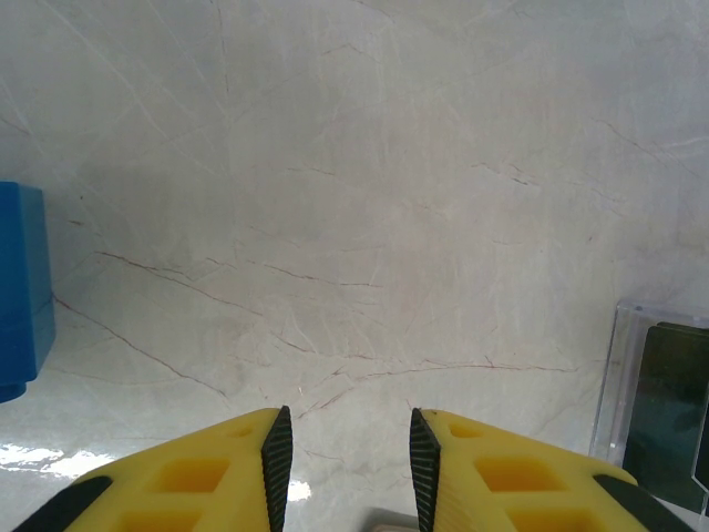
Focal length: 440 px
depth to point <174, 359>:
12.6 cm
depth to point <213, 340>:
13.1 cm
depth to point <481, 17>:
16.4 cm
